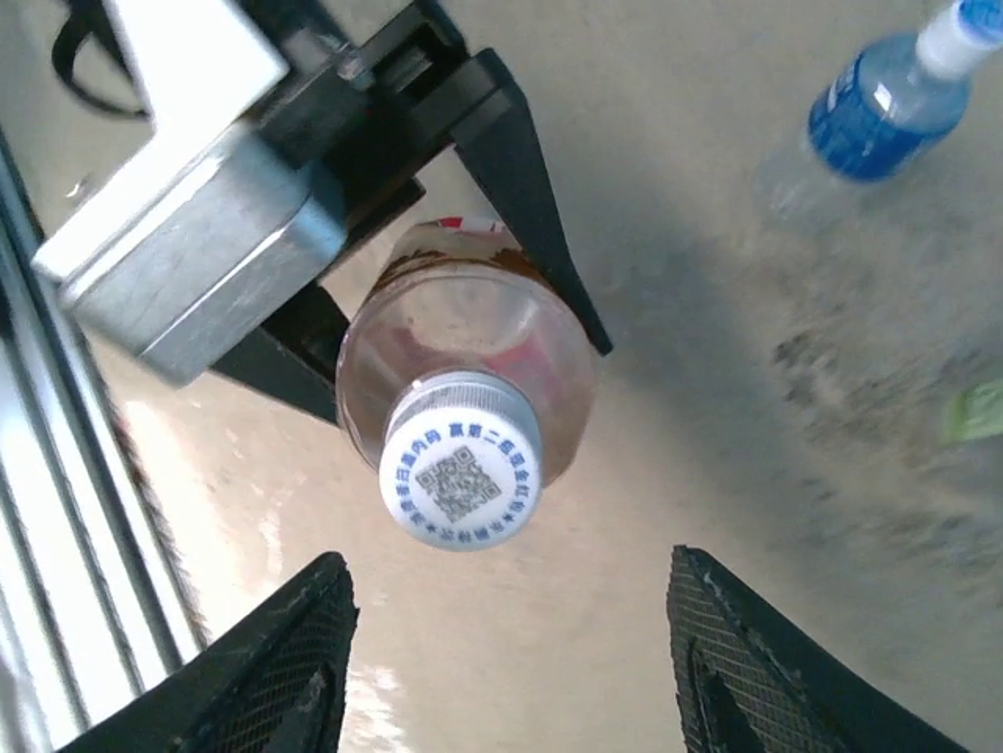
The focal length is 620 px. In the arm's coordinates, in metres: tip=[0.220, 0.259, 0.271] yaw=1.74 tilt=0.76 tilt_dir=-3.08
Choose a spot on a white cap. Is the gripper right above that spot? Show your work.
White cap: pixel (459, 482)
Spot straight below the gripper: (469, 556)
Offset right in the image ≈ -0.007 m
Offset up in the image ≈ 0.015 m
Image right, in the arm's axes = (cos(yaw), sin(yaw)) = (cos(1.74), sin(1.74)) = (-0.168, 0.986)
Image up, in the arm's axes = (-sin(yaw), cos(yaw)) = (-0.986, -0.168)
Move = offset right × image right + offset up × image up = -0.007 × (-0.168, 0.986) + 0.015 × (-0.986, -0.168) = (-0.014, -0.009) m
Goal = tip + move = (0.220, 0.259) + (-0.014, -0.009) = (0.206, 0.250) m
Distance to move = √((-0.014)² + (-0.009)²) = 0.017 m
Lined up (within 0.02 m)? 0.017 < 0.02, so yes
